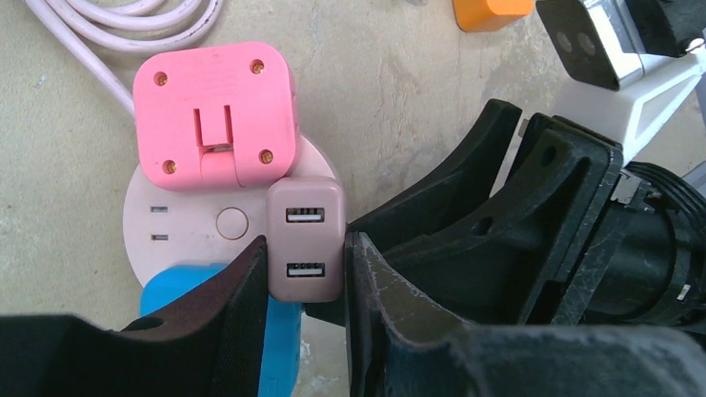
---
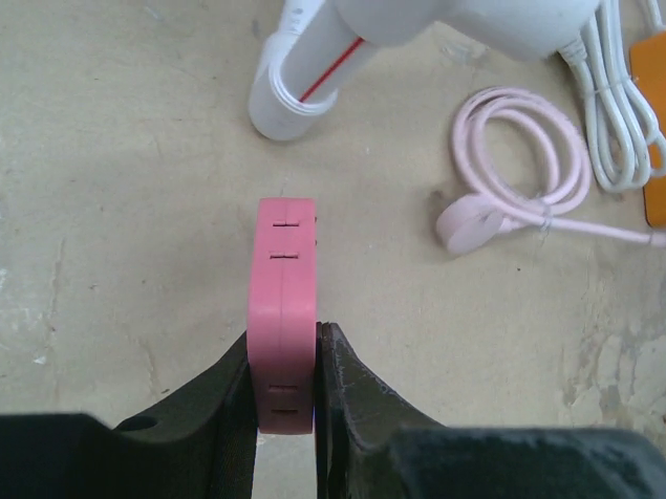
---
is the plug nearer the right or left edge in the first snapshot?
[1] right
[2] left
2
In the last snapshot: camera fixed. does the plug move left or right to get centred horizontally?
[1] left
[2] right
1
